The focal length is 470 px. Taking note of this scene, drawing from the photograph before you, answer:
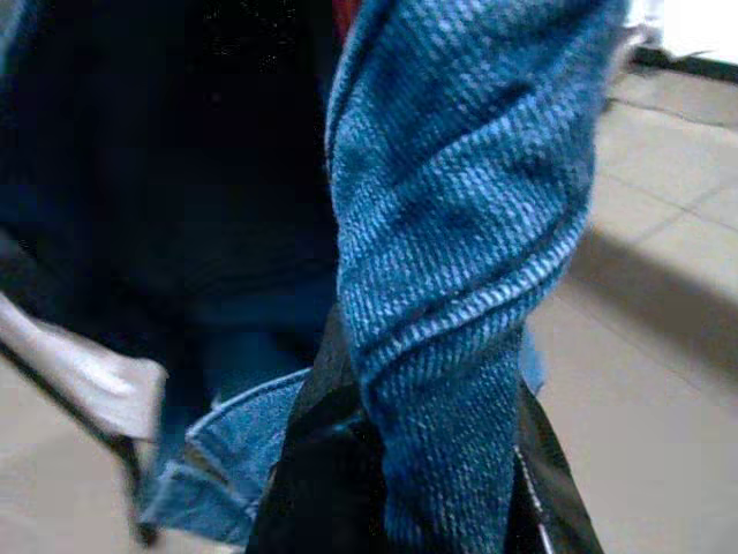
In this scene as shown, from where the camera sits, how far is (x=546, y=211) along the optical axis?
0.181 ft

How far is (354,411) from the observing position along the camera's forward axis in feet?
0.201

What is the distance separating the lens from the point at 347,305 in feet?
0.206

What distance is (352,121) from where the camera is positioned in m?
0.061

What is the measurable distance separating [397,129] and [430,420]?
0.035m

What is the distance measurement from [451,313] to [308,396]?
0.087 feet

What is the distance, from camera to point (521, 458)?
0.202ft

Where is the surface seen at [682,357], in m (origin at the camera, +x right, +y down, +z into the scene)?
(0.650, 0.175, 0.959)

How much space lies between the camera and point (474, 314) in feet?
0.177

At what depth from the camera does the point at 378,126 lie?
5.9 cm

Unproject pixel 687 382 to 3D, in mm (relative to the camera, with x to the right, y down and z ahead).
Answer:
(638, 220, 925)

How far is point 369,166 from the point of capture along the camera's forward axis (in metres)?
0.061

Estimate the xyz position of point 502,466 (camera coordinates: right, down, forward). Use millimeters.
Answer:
(16, 24, 57)

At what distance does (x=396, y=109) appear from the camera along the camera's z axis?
0.057m

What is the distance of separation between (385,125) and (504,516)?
0.051 m

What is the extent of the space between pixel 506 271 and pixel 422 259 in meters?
0.010
